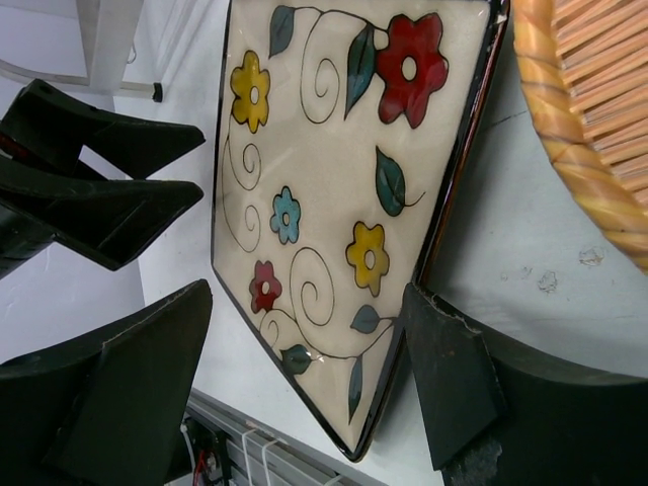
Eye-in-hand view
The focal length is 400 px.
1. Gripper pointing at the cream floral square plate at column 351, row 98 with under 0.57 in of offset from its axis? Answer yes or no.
no
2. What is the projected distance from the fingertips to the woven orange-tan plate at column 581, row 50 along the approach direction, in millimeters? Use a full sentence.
Along where the gripper points, the separation between its tips and the woven orange-tan plate at column 581, row 50 is 17 mm.
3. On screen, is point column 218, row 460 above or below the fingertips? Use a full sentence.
Point column 218, row 460 appears below the fingertips in the frame.
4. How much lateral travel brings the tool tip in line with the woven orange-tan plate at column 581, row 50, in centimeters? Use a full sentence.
The arm's lateral step to align the jaws with the woven orange-tan plate at column 581, row 50 is 6.9 cm right.
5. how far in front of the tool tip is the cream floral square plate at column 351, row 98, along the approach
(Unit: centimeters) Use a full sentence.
Counting only the direction the gripper points, the cream floral square plate at column 351, row 98 is ahead of the jaw tips by 8.6 cm.
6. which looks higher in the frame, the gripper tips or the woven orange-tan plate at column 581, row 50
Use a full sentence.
In the frame, the woven orange-tan plate at column 581, row 50 appears higher than the gripper tips.
